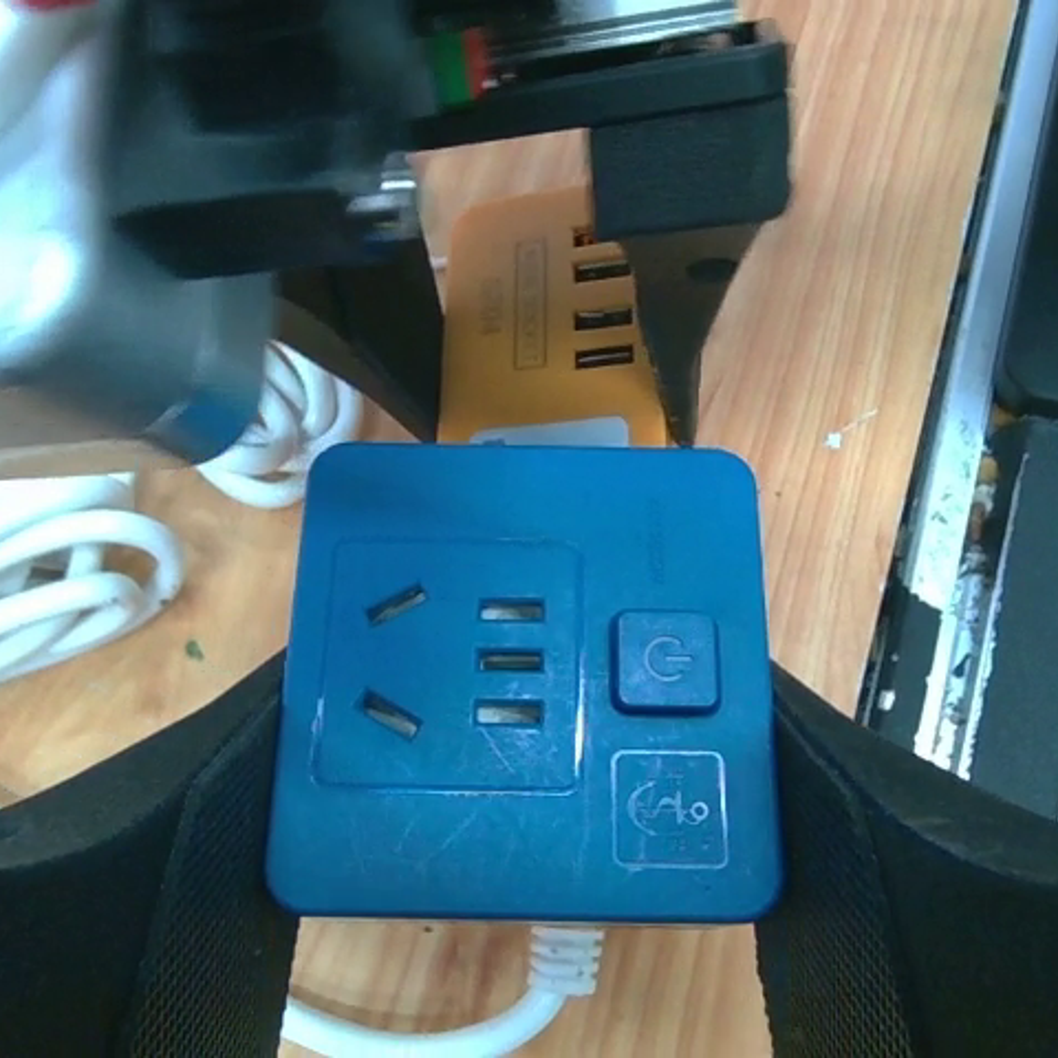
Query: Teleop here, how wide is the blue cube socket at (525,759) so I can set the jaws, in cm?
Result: 5.8cm
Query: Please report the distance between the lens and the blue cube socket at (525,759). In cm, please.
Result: 11.0cm
